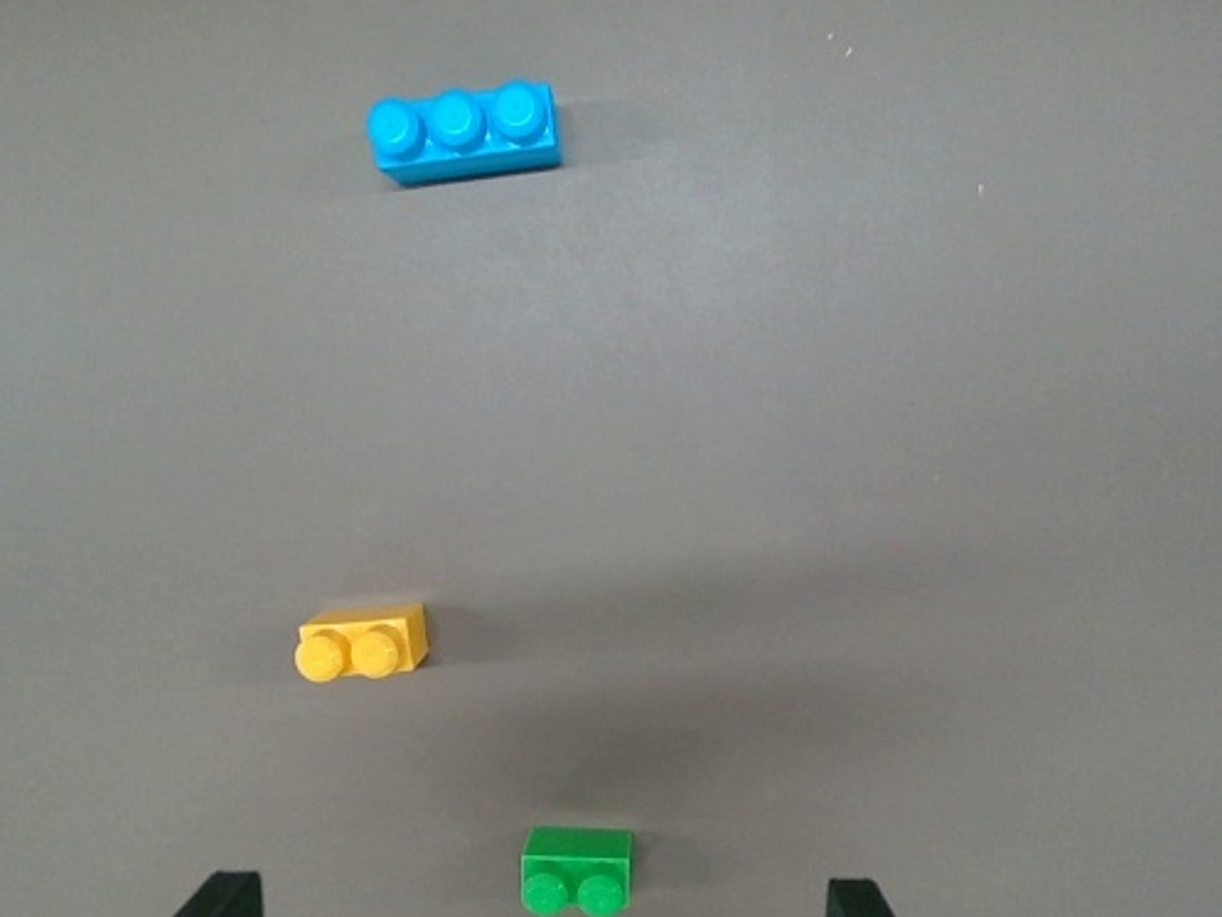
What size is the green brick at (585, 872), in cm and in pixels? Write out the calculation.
True span ≈ 6.2 cm
Opposite edges: (521, 870), (629, 875)
Apparent span = √((629 − 521)² + (875 − 870)²) = 108 px
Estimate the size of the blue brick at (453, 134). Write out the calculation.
True span ≈ 9.6 cm
Opposite edges: (372, 146), (557, 121)
Apparent span = √((557 − 372)² + (146 − 121)²) = 187 px
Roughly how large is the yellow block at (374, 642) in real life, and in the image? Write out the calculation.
True span ≈ 7.1 cm
Opposite edges: (297, 649), (427, 638)
Apparent span = √((427 − 297)² + (649 − 638)²) = 130 px
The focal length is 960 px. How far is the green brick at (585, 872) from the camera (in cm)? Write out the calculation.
Distance = focal length × true span / apparent span = 960 × 6.2 / 108 = 55.1 cm
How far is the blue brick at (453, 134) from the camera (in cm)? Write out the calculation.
Distance = focal length × true span / apparent span = 960 × 9.6 / 187 = 49.3 cm
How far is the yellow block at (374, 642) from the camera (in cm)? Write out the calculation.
Distance = focal length × true span / apparent span = 960 × 7.1 / 130 = 52.4 cm
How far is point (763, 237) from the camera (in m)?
0.526
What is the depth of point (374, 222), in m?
0.534
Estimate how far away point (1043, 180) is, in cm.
51.4
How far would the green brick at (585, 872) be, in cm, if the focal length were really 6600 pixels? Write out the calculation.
Distance = focal length × true span / apparent span = 6600 × 6.2 / 108 = 378.9 cm
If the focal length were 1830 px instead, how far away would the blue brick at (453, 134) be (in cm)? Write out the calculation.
Distance = focal length × true span / apparent span = 1830 × 9.6 / 187 = 93.9 cm
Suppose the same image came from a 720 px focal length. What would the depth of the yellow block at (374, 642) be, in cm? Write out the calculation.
Distance = focal length × true span / apparent span = 720 × 7.1 / 130 = 39.3 cm
